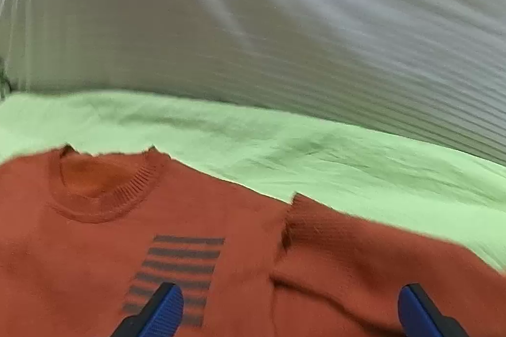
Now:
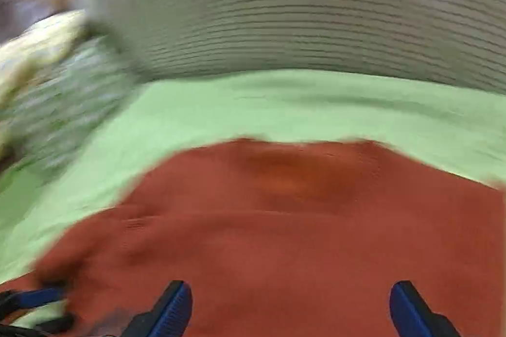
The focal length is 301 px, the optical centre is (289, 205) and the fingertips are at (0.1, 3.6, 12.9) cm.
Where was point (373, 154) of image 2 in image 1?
[155, 164]
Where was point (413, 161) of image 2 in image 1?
[192, 171]
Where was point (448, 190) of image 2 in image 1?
[223, 197]
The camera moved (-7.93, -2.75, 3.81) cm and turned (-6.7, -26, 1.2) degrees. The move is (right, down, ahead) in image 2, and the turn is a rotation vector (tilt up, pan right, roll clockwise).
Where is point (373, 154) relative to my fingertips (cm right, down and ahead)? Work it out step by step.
Same point in image 1: (155, 164)
Lens distortion: too large to triangulate
Depth by eye ~ 27.4 cm
Right of the camera ~ 8.0 cm
Down from the camera ~ -4.9 cm
From the fingertips = (right, down, depth) - fingertips = (8.0, -4.9, 27.4) - (0.1, 3.6, 12.9) = (7.9, -8.5, 14.5) cm
Between the fingers? no
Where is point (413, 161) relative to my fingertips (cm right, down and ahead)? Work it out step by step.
Same point in image 1: (192, 171)
Lens distortion: too large to triangulate
Depth by eye ~ 26.0 cm
Right of the camera ~ 11.5 cm
Down from the camera ~ -4.1 cm
From the fingertips = (right, down, depth) - fingertips = (11.5, -4.1, 26.0) - (0.1, 3.6, 12.9) = (11.4, -7.7, 13.1) cm
Between the fingers? no
